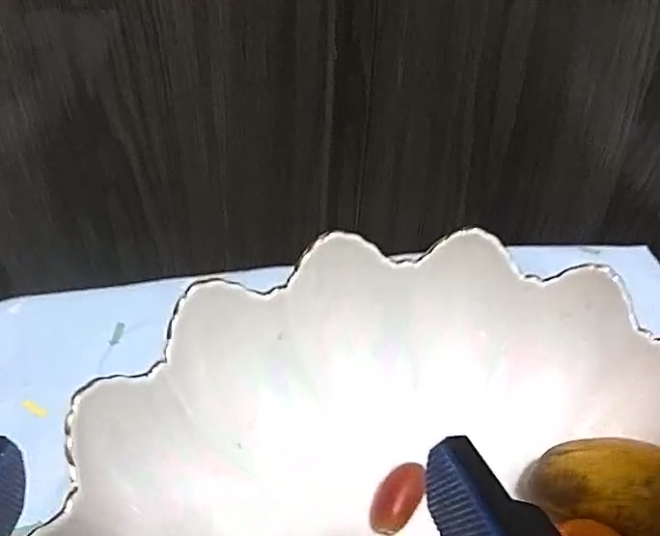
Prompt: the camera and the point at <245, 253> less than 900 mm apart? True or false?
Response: True.

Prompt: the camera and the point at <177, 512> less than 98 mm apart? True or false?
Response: False.

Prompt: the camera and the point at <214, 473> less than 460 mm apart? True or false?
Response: True.

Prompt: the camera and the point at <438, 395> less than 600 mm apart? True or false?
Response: True.

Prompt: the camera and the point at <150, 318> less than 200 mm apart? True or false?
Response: False.

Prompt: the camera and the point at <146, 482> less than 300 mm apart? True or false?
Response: True.

